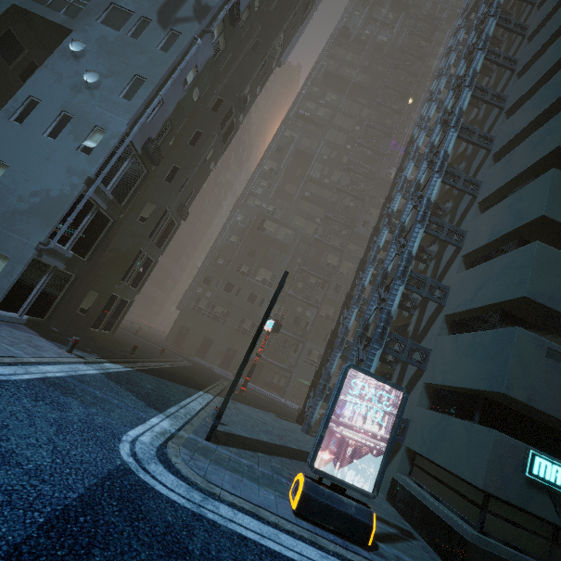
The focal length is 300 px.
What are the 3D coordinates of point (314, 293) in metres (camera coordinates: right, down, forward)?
(4.29, 1.64, 36.81)

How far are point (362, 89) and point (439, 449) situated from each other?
2033 inches

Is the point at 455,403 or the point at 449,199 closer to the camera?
the point at 455,403

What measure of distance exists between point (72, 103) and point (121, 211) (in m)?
4.52

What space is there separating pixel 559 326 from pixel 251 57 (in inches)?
937

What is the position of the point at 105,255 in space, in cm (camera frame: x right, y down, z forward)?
(-989, -140, 1690)

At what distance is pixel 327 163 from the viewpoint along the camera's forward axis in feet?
137

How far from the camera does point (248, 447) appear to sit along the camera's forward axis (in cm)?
931

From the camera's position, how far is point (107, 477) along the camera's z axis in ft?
15.3

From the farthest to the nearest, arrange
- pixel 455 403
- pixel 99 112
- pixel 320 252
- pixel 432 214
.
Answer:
pixel 320 252
pixel 432 214
pixel 99 112
pixel 455 403

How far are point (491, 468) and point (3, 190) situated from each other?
712 inches

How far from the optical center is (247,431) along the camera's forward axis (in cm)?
1120

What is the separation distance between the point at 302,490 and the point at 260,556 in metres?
1.99

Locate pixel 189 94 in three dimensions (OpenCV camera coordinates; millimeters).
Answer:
(-4672, -9589, 15489)

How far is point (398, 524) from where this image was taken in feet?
28.3

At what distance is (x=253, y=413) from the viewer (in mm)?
15649

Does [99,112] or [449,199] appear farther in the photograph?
[449,199]

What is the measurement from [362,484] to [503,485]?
17.4 ft

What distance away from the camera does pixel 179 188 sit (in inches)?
738

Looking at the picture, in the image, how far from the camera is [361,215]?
3854cm

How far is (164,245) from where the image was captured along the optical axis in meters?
20.3

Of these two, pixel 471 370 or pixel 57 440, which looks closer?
pixel 57 440

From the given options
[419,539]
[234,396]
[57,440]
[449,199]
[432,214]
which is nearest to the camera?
[57,440]
